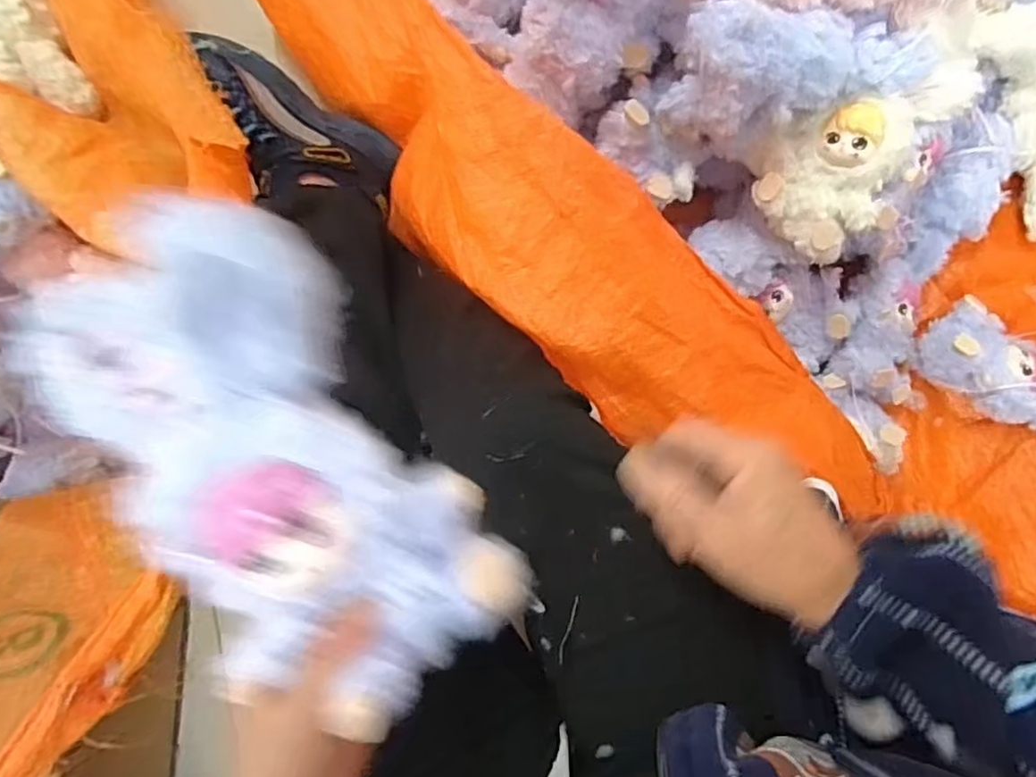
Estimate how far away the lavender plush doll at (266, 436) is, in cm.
25.5
